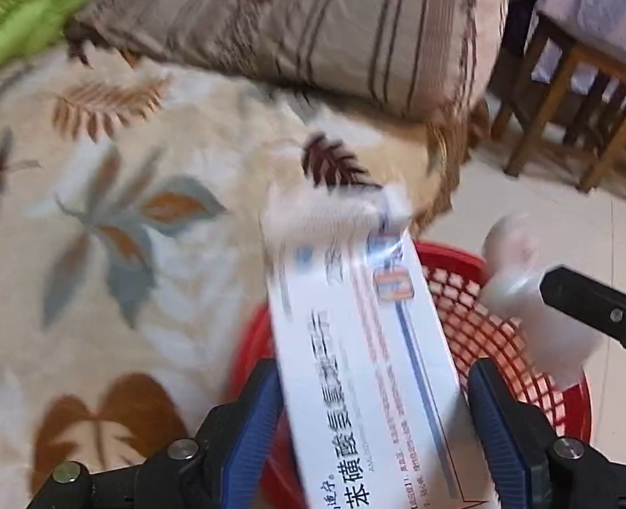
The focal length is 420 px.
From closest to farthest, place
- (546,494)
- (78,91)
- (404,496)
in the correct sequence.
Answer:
(546,494) → (404,496) → (78,91)

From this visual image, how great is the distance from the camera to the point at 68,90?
1.303 ft

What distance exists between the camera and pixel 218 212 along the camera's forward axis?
11.88 inches

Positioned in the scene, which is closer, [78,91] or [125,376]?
[125,376]

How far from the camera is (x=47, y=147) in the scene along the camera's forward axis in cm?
33.6

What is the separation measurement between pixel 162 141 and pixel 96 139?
0.07m

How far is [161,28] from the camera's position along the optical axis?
1.508 feet

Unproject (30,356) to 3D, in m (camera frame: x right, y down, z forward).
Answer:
(-0.175, 0.060, 0.206)

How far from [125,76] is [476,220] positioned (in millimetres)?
868

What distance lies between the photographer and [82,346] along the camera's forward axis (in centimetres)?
21.9

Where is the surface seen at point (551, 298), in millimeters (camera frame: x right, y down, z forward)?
(100, 19, 154)

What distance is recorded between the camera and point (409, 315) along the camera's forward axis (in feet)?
0.39

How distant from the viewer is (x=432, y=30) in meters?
0.35

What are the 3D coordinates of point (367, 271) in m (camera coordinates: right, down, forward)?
(0.016, 0.005, 0.123)

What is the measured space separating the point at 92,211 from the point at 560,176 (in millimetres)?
1384

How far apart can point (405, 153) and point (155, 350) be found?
29.5 cm

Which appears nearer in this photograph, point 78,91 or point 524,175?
point 78,91

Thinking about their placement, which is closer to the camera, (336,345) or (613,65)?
(336,345)

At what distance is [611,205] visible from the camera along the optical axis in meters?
1.16

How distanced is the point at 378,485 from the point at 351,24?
1.340ft

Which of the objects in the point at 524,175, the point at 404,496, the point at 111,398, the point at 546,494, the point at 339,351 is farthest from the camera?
the point at 524,175

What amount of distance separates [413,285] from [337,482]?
0.06 m

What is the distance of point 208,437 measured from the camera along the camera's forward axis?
85 mm
